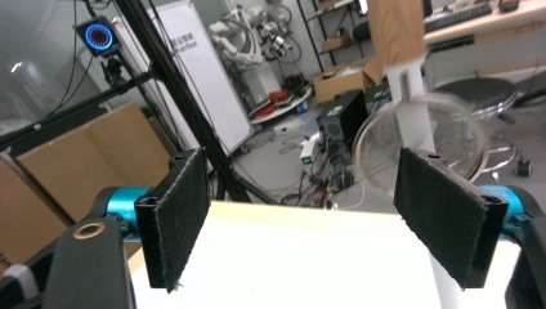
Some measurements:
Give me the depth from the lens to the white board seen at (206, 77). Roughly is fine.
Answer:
2.47 meters
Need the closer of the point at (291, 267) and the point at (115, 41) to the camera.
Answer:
the point at (291, 267)
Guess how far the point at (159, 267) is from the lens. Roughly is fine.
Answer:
0.07 meters
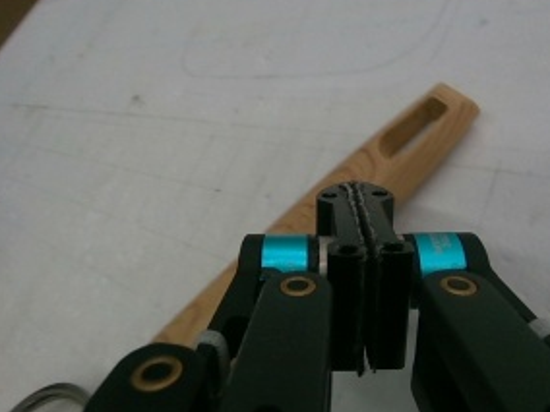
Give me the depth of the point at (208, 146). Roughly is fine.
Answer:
0.18 meters
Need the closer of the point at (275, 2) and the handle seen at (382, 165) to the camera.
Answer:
the handle seen at (382, 165)
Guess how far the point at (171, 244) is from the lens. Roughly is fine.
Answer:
0.17 meters
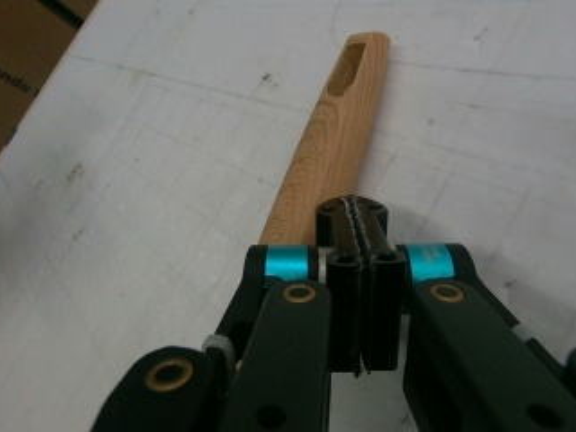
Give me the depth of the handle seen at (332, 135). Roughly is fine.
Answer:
0.10 meters
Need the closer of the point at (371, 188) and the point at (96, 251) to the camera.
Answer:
the point at (371, 188)
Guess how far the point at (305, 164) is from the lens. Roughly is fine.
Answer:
0.10 meters
